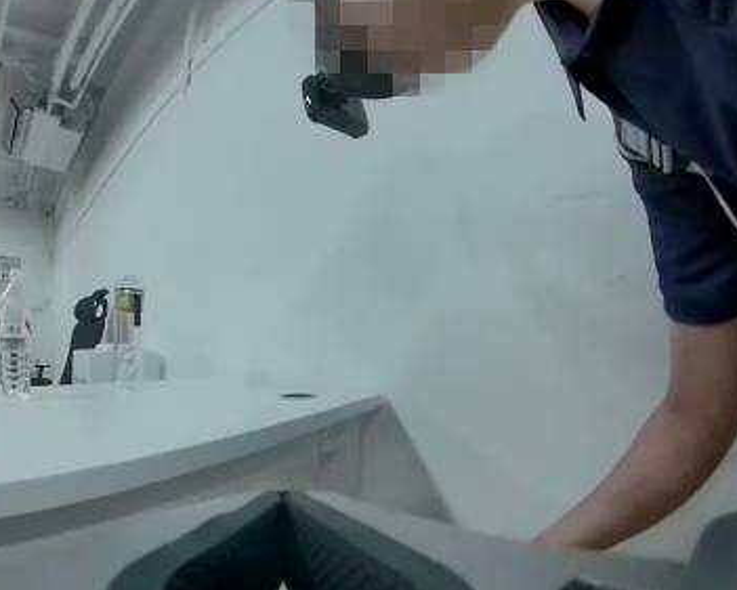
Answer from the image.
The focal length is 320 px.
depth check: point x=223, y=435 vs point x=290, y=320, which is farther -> point x=290, y=320
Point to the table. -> x=26, y=456
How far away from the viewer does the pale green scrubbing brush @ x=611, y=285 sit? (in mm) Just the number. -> Not visible.
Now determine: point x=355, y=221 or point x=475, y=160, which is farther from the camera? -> point x=355, y=221
